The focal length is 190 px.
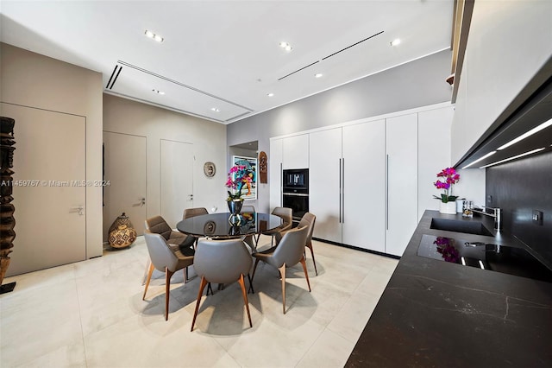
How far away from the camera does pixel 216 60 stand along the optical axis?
3.05 metres

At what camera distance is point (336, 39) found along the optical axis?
2.60 meters

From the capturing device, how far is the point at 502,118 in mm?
595

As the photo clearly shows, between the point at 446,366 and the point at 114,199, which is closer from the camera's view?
the point at 446,366

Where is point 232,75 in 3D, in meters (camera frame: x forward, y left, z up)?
(3.51, 0.79, 1.97)

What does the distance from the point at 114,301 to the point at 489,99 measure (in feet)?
10.9

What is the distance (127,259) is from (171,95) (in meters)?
3.39

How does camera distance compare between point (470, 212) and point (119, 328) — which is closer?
point (119, 328)

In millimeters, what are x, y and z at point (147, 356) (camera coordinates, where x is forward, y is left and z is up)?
(1483, 991, -1323)

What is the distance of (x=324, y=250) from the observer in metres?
3.57

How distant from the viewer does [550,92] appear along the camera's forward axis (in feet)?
1.22

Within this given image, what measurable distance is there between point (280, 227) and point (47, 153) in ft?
12.3

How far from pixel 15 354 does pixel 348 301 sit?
2924mm

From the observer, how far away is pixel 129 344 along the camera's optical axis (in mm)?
1593

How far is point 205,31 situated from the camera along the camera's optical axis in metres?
2.46

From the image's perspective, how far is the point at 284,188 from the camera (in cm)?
469

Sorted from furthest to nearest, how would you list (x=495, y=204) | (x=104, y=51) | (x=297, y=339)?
(x=104, y=51), (x=495, y=204), (x=297, y=339)

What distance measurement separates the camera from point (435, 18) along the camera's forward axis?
2.28m

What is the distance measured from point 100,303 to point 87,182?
219cm

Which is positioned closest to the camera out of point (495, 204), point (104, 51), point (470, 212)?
point (495, 204)

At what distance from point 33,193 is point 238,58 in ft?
12.1

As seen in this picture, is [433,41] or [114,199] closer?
[433,41]

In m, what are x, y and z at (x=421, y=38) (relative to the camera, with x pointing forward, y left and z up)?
(2.61, -1.96, 1.96)
